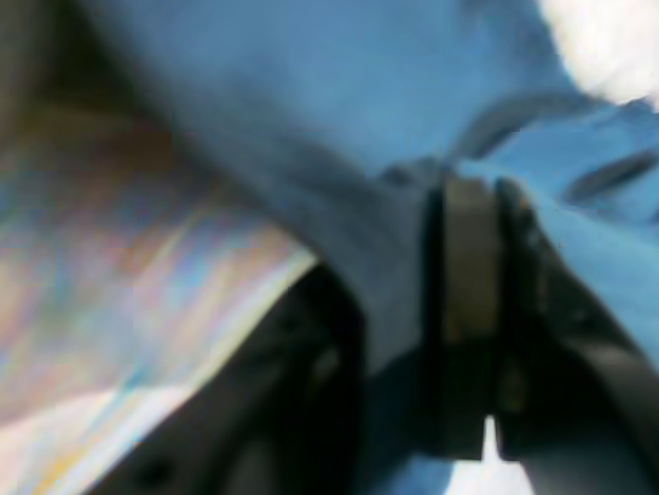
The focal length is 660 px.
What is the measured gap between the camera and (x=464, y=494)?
36.9 centimetres

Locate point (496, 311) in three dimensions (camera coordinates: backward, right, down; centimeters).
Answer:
(-9.9, 2.6, 1.0)

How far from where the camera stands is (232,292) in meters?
0.276

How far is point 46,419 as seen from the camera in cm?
22.9

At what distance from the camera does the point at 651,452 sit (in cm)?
6.0

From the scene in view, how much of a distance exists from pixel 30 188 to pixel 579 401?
0.665 ft

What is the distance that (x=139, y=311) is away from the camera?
252 millimetres

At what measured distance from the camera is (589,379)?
0.072 m

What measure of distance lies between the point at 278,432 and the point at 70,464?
7.12 inches

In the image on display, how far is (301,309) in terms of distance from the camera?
9.4cm

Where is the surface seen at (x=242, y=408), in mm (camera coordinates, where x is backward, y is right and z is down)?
(-75, -9, 18)

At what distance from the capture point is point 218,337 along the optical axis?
270mm

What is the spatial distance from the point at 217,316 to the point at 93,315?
47 mm

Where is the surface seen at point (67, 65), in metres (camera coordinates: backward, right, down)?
(-0.241, -0.085, -0.060)

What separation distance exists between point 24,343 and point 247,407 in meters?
0.174

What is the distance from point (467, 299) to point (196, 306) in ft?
0.594

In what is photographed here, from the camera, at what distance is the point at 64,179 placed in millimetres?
238
